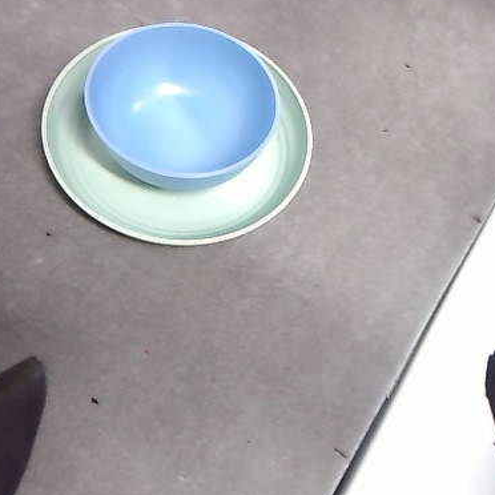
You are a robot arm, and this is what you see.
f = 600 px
Q: Looking at this shot, are the fingertips on the right side of the bowl at pixel (x=181, y=104)?
1. No 2. Yes
A: 2
Q: Does the gripper undershoot the plate at pixel (x=261, y=188) with its fingertips when it advances 6 inches in its pointing direction?
1. Yes 2. No
A: 1
Q: Quick one: in the image, is the bowl at pixel (x=181, y=104) right of the plate at pixel (x=261, y=188) or left of it?
1. right 2. left
A: 2
Q: Would the fingertips stop short of the bowl at pixel (x=181, y=104) with the gripper advancing 6 inches?
1. No 2. Yes
A: 2
Q: To bring the bowl at pixel (x=181, y=104) over to the plate at pixel (x=261, y=188), does the robot need to move it down or up in the image?
1. up 2. down
A: 2
